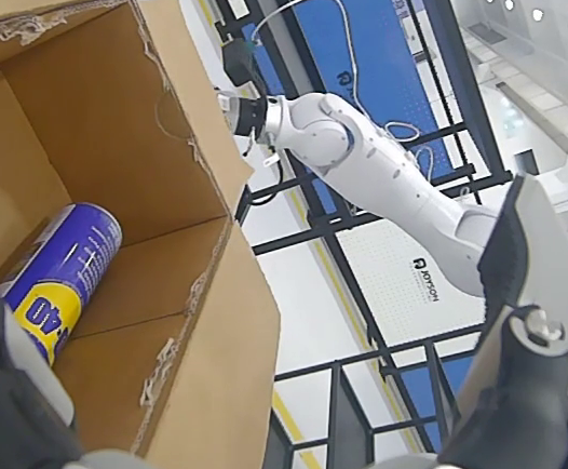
Distance of the spot at pixel <541, 4> from the lens in m?
5.69
Find the distance between the spray can at <66, 284> and the camera. Answer in m.
0.38
Along the viewing direction, how far away is the spot at pixel <309, 330> in m?
3.09
Depth reading at the spot at pixel <383, 196> in m?
0.73
Distance from the spot at pixel <541, 4> to the spray can at <66, 284> in m?
6.72
Please report the distance between the lens and the spot at pixel <7, 460>. Answer in m.
0.07
